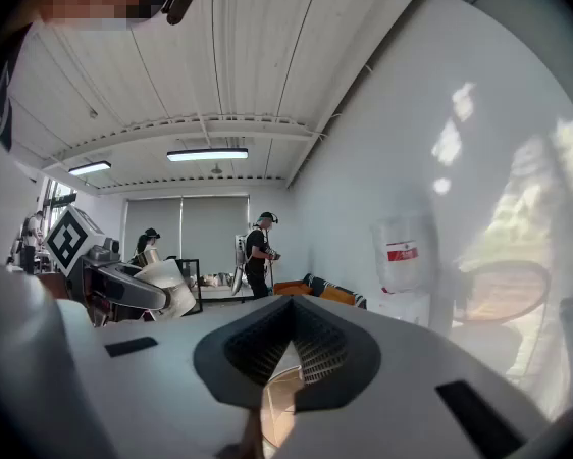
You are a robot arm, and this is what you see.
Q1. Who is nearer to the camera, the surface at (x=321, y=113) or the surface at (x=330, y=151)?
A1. In the comparison between the surface at (x=321, y=113) and the surface at (x=330, y=151), the closer to the camera is the surface at (x=321, y=113).

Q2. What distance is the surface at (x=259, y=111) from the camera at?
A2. The z-distance from the camera to the surface at (x=259, y=111) is 5.6 ft.

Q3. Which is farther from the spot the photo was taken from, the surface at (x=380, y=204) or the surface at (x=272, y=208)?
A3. For the surface at (x=380, y=204) versus the surface at (x=272, y=208), the deeper object is the surface at (x=272, y=208).

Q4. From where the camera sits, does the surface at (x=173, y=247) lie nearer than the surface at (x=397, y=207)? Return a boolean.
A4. False

